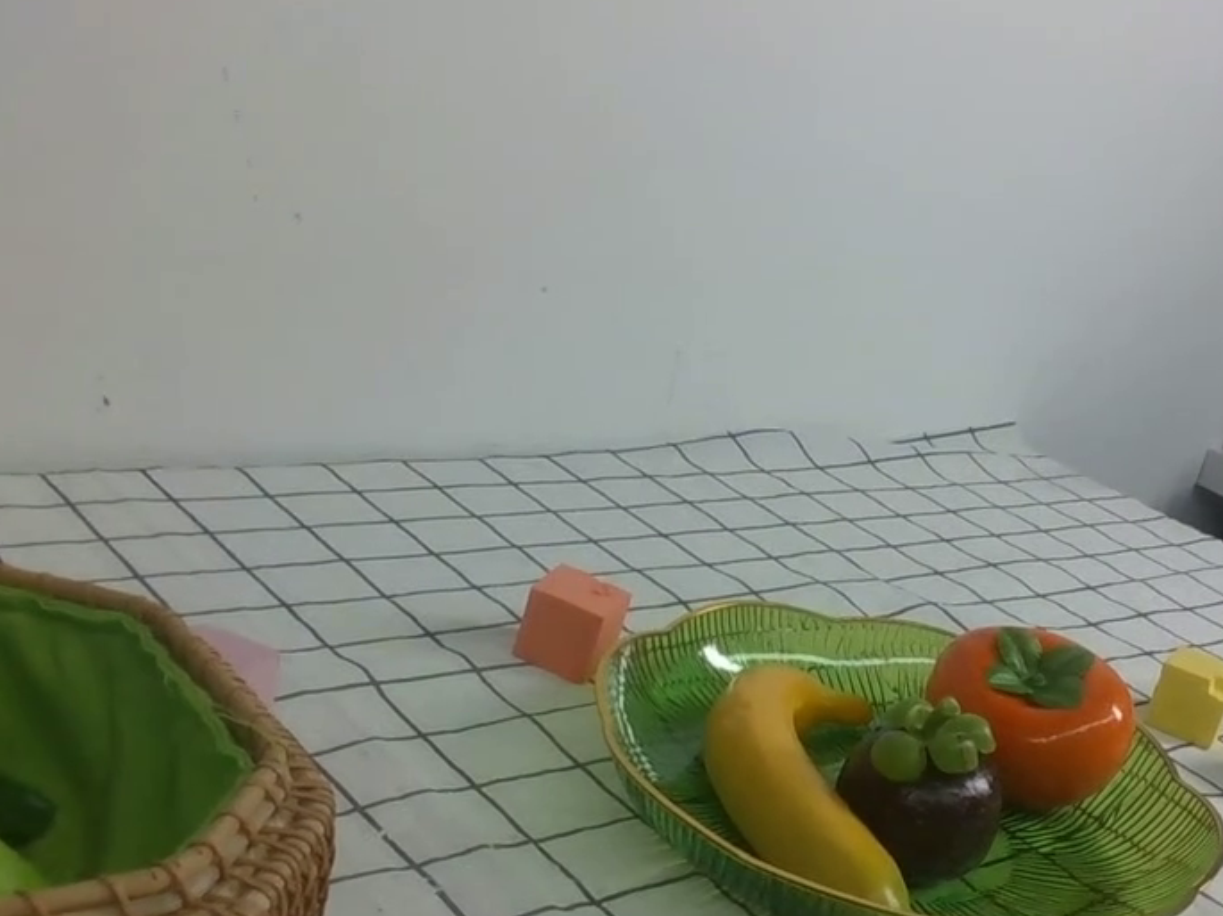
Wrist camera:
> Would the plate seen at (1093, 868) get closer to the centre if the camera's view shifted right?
yes
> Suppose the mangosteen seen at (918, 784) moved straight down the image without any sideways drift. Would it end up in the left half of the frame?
no
